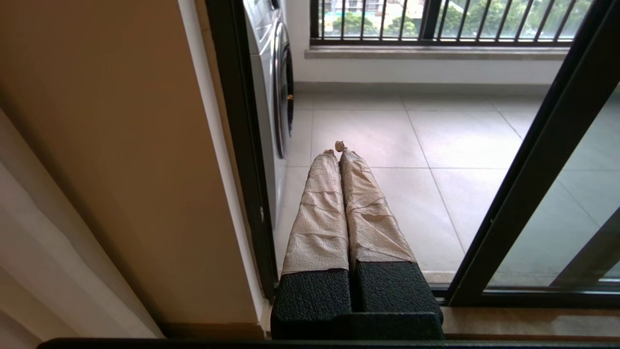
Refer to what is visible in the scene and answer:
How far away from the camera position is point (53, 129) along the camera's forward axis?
488 mm

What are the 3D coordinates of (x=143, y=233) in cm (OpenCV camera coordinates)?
(-35.2, 11.6, 65.9)

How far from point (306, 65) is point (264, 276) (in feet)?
4.65

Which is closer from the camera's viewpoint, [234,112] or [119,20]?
[119,20]

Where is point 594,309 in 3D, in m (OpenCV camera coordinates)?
(0.866, 0.398, 0.944)

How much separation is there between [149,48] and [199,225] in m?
0.36

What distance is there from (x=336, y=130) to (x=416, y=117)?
463 mm

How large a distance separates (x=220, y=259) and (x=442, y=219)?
35.69 inches

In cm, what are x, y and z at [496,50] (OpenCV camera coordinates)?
(114.1, -78.4, 189.7)

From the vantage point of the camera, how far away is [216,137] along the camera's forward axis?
1.779 ft

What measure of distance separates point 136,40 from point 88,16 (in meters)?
0.06

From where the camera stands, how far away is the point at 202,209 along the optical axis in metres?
0.62

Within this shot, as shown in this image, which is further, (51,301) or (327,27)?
(327,27)

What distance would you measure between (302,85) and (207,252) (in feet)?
4.96

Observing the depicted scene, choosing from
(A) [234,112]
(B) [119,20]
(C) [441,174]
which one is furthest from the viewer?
(C) [441,174]

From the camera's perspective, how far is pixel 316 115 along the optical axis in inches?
69.63

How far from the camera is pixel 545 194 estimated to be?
663mm

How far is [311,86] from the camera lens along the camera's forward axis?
1983 mm

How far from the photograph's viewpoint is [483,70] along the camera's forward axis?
1.94 m

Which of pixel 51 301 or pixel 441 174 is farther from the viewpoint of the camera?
pixel 441 174

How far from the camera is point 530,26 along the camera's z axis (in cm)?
189.7

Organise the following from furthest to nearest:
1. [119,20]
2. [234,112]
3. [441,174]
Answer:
[441,174] → [234,112] → [119,20]

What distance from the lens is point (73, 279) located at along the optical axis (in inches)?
21.94
